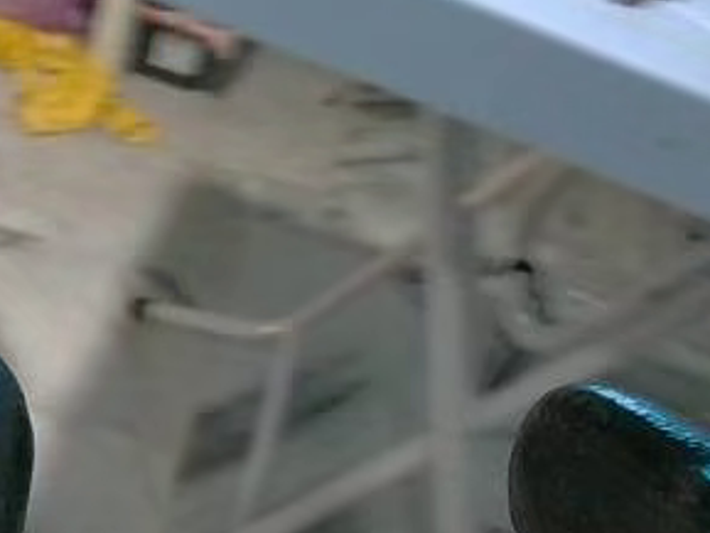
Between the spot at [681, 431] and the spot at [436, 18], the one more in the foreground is the spot at [681, 431].
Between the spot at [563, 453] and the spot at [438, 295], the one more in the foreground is the spot at [563, 453].
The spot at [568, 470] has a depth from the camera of 10.1 cm.
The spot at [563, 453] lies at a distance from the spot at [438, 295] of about 58.5 cm.
